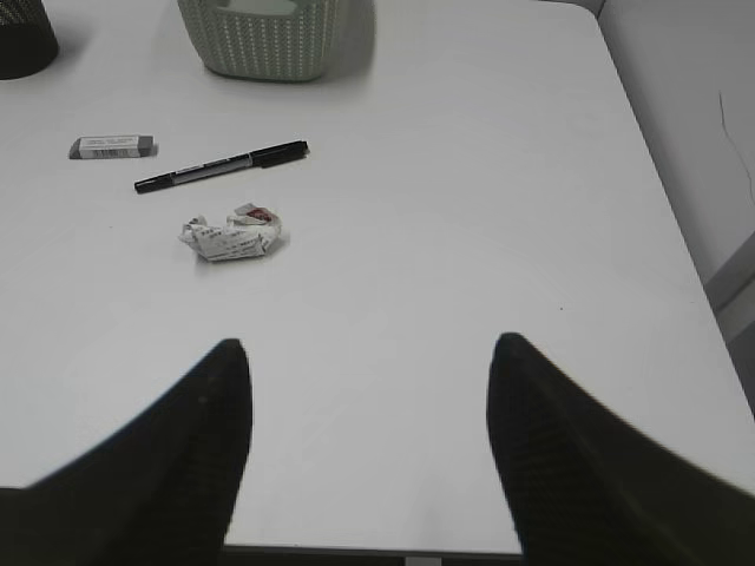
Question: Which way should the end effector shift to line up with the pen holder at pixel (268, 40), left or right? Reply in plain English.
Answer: To center on the pen holder at pixel (268, 40), the arm must translate left.

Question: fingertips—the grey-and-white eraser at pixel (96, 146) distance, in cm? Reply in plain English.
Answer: The gap between the jaw tips and the grey-and-white eraser at pixel (96, 146) is about 41.6 cm.

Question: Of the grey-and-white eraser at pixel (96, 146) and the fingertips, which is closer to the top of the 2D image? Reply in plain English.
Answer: The grey-and-white eraser at pixel (96, 146) is nearer the top of the 2D image than the fingertips.

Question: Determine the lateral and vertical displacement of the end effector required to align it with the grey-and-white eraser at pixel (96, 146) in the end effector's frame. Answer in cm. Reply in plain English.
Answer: To center the grey-and-white eraser at pixel (96, 146) on the tool axis, the gripper moves 21.0 cm to the left and 3.3 cm down.

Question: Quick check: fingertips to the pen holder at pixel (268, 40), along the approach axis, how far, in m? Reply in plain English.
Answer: Moving straight along its axis, the tool tip reaches the level of the pen holder at pixel (268, 40) after 0.430 m.

